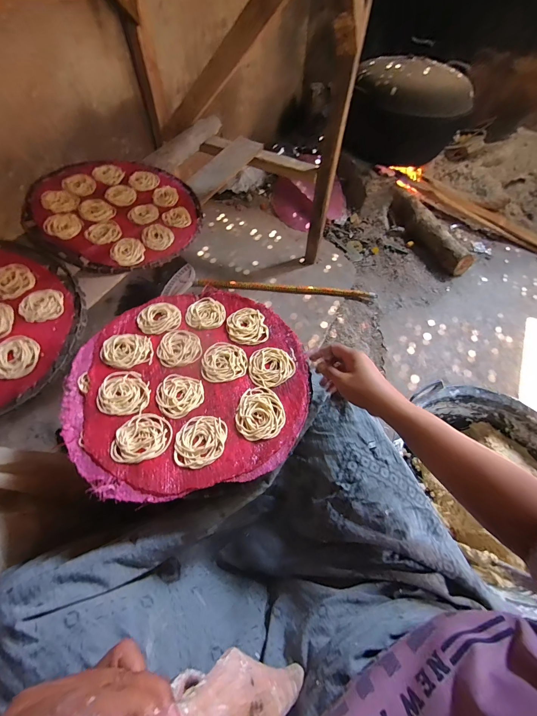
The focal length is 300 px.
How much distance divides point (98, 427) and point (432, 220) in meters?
1.365

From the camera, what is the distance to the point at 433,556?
1.348 ft

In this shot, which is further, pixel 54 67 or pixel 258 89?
pixel 258 89

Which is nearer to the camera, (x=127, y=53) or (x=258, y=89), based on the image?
(x=127, y=53)

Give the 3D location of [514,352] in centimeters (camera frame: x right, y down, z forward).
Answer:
(79.5, -1.9, 97.7)

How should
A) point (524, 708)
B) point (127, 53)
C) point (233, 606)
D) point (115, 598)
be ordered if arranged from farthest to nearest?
point (127, 53), point (233, 606), point (115, 598), point (524, 708)

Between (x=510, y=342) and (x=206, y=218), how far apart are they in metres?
1.277

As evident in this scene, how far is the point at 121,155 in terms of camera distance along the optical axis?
1.015 m

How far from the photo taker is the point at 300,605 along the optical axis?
407mm

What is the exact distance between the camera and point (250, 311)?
52.3 centimetres

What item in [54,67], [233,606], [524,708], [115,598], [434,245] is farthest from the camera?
[434,245]

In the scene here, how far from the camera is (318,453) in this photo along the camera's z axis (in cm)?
48.2

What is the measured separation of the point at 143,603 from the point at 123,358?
32.1 cm

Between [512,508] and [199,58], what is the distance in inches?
62.53

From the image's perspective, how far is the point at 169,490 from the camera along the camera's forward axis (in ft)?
1.166

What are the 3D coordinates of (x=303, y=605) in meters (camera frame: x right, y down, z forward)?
(0.046, 0.332, 0.405)

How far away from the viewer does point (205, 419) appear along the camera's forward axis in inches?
16.41

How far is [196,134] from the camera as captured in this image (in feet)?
3.190

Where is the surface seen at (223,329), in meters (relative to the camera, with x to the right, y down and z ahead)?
(-0.077, -0.048, 0.511)

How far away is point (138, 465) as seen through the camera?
0.375m

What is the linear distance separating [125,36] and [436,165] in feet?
4.494

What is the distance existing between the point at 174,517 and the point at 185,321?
0.985 feet

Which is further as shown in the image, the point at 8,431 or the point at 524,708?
the point at 8,431
